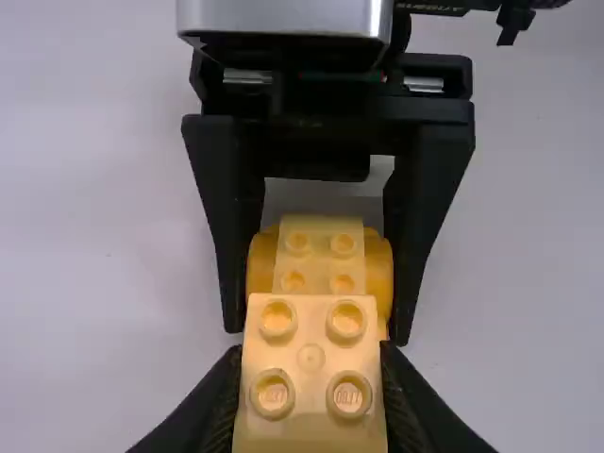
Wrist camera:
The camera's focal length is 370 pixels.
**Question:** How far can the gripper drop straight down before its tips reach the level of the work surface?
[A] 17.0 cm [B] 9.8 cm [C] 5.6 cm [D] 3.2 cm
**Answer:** C

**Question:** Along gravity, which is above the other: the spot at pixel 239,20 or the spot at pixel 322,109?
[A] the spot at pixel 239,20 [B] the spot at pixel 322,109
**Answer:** A

